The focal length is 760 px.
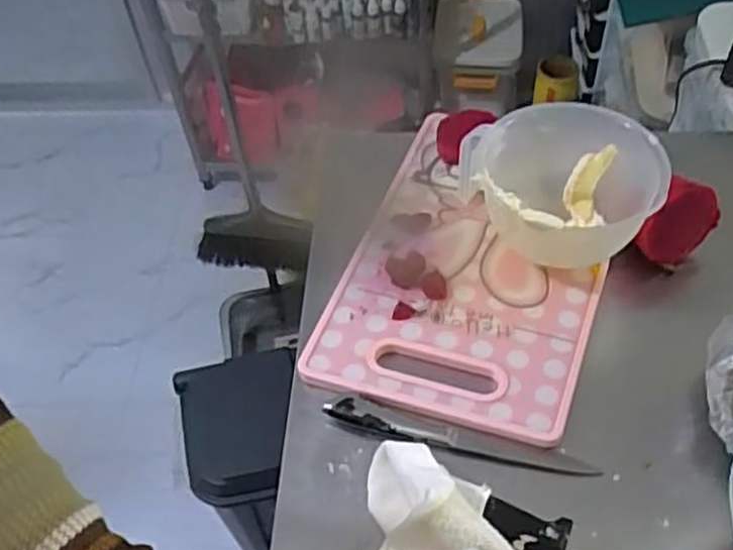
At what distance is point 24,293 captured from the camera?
175.8 centimetres

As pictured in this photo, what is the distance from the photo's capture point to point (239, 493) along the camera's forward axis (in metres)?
1.02

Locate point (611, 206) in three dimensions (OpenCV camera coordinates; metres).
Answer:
(0.219, -0.060, 0.676)

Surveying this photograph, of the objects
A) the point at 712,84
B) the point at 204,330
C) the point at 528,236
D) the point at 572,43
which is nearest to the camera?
the point at 528,236

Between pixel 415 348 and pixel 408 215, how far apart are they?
0.16 meters

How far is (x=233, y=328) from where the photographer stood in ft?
5.10

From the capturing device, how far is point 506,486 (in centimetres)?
54.7

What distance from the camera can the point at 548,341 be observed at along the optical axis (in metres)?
0.63

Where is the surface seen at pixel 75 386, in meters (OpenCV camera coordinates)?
(-0.584, 0.230, 1.580)

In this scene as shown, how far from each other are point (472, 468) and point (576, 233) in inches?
7.95

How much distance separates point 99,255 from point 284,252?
0.60 metres

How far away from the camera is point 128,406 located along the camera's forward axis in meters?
1.57

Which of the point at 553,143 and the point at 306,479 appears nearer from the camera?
the point at 306,479

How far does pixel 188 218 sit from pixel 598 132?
1244 millimetres

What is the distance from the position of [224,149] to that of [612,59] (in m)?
0.83

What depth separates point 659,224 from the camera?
25.89 inches

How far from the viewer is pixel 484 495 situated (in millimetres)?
528

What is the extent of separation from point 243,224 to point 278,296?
19.8 cm

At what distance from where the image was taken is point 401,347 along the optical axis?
0.63 meters

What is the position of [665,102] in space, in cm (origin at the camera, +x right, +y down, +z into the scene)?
(45.6, -25.9, 116.4)

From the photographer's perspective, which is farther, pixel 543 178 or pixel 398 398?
pixel 543 178

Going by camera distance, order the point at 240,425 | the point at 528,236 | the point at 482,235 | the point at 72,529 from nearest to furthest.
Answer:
the point at 72,529
the point at 528,236
the point at 482,235
the point at 240,425

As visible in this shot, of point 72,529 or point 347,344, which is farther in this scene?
point 347,344
